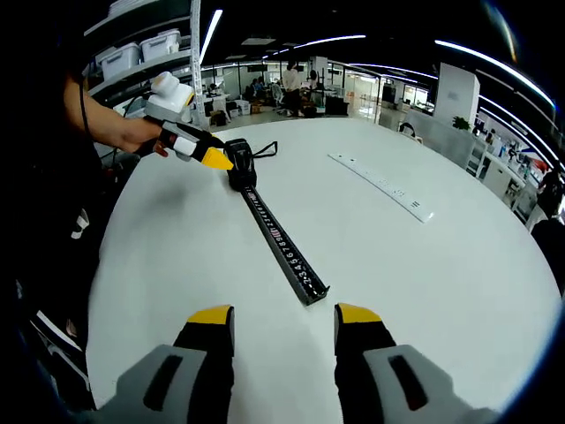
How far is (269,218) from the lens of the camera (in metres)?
0.26

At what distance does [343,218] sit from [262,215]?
122 mm

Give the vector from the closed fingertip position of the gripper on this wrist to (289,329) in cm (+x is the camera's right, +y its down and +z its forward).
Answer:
(-0.1, 4.4, 3.1)

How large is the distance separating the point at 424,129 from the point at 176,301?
1.14 metres

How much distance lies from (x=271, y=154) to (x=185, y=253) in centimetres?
32.5

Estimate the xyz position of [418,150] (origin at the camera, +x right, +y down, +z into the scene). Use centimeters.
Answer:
(53.5, -27.3, 58.1)

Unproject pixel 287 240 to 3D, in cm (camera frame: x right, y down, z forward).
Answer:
(0.2, 2.8, 23.0)

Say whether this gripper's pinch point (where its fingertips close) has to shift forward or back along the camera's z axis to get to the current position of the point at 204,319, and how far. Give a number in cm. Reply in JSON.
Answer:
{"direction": "back", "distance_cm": 4.3}

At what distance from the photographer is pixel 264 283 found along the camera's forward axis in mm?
195

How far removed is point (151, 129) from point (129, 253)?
0.642 ft

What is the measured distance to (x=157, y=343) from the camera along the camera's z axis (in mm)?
128

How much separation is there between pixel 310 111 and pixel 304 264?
15.077ft

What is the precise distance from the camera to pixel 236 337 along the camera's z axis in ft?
0.48

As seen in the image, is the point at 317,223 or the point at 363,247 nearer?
the point at 363,247

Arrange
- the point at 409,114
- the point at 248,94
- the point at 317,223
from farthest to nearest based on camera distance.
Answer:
the point at 248,94 → the point at 409,114 → the point at 317,223

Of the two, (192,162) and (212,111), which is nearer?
(192,162)

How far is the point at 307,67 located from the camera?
179.12 inches

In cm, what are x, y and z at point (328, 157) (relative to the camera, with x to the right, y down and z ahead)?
(11.0, -15.4, 44.9)

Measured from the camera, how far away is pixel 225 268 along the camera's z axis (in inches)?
8.27

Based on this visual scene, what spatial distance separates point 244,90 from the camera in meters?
4.86

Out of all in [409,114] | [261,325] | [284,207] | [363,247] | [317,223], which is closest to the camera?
[261,325]

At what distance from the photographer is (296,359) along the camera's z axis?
0.438 ft

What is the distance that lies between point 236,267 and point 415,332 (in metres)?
0.22

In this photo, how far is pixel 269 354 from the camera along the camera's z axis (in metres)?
0.14

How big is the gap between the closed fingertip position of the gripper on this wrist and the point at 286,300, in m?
0.06

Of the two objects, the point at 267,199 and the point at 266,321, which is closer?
the point at 266,321

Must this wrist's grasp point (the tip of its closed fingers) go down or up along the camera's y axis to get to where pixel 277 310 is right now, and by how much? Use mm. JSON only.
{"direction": "down", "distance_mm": 31}
